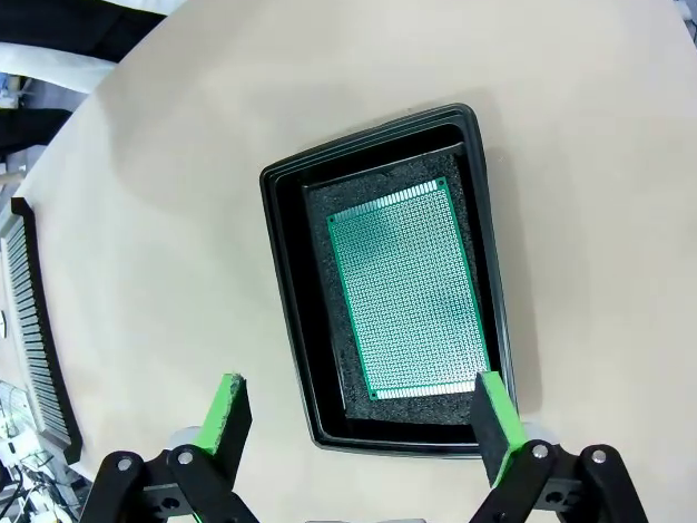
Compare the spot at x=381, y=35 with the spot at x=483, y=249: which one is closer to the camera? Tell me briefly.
the spot at x=483, y=249
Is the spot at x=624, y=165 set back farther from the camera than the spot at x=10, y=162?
no
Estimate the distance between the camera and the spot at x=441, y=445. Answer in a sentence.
It's roughly 0.214 m from the lens.
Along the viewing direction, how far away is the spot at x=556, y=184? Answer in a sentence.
It's about 0.199 m away.
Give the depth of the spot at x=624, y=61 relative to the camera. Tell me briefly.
Roughly 0.170 m from the viewpoint.
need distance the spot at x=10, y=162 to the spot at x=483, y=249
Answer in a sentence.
I'd say 4.509 m.
